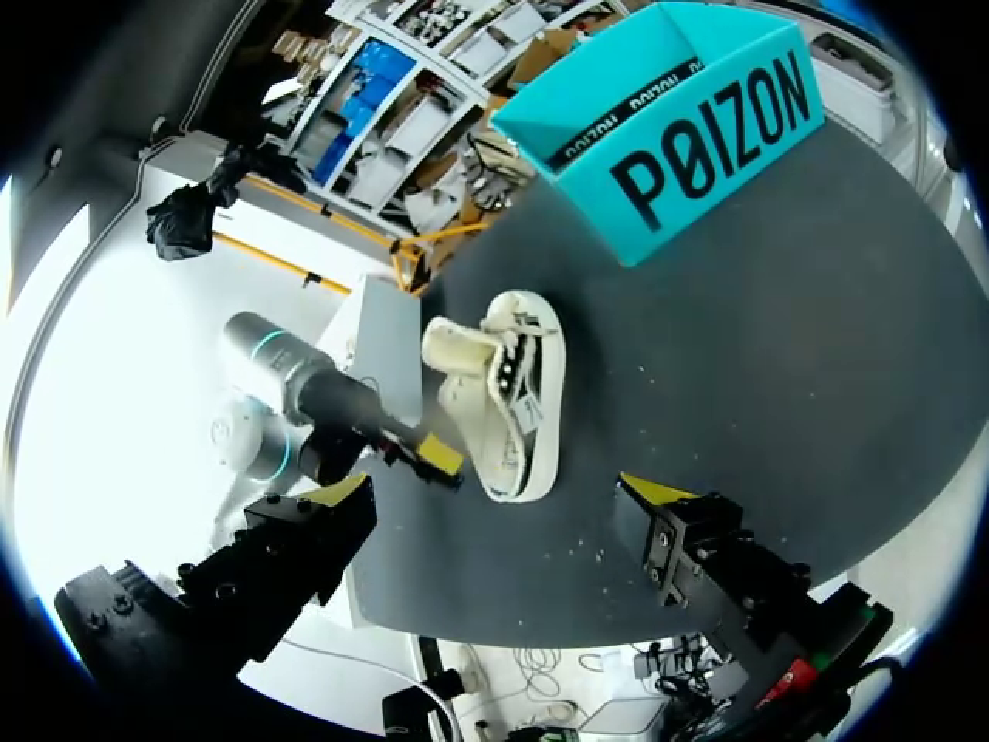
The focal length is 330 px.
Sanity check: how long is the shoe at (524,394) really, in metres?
Around 0.211 m long.
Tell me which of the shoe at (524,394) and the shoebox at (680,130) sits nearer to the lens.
The closer one is the shoebox.
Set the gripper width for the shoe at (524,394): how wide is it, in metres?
I'd estimate 0.134 m.
